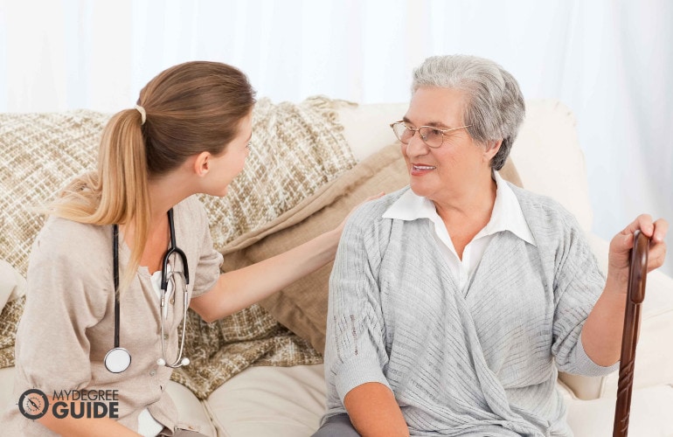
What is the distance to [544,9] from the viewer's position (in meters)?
3.40

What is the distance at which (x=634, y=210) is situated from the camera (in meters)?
3.65

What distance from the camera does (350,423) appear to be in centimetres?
170

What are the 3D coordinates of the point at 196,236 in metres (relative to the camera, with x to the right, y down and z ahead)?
(-0.30, 0.04, 1.72)

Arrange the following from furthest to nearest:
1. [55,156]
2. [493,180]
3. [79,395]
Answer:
[55,156] > [493,180] > [79,395]

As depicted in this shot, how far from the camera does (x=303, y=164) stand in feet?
7.52

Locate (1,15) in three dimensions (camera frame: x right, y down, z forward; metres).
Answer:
(-1.24, -0.75, 2.95)

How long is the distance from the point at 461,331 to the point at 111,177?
0.78m

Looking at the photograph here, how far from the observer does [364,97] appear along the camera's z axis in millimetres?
3275

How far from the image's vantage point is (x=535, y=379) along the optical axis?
5.73 feet

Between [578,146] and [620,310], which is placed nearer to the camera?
[620,310]

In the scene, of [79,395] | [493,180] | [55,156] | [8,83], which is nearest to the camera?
[79,395]

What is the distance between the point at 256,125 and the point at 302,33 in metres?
0.95

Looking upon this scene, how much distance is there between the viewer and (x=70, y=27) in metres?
3.00

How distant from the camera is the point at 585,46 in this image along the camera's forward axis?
3.48 m

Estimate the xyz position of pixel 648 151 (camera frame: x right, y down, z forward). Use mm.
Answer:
(1411, -302, 3605)

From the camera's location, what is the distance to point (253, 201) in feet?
7.46

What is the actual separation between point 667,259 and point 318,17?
1986 mm

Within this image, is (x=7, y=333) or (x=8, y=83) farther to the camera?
(x=8, y=83)

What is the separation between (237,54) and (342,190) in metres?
1.16

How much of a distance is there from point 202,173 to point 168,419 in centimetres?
53

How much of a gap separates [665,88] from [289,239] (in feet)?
7.18

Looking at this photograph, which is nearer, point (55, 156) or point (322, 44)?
point (55, 156)
